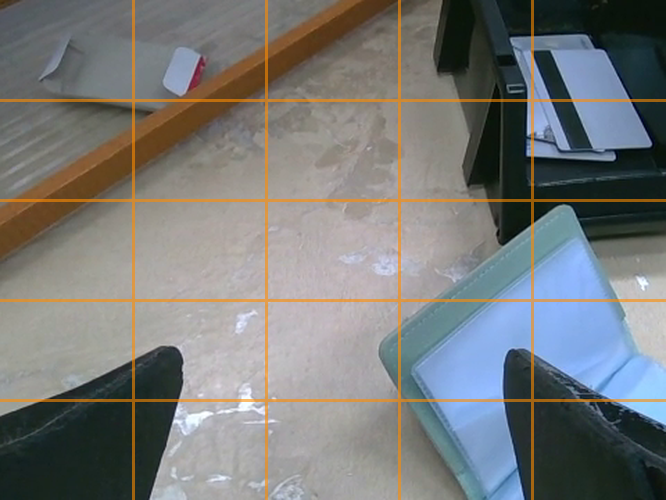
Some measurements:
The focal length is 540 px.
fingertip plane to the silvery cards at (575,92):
21.0cm
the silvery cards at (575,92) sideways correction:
Right: 12.9cm
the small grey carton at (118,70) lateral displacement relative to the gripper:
Left: 13.7cm
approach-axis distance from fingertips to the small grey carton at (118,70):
21.2cm
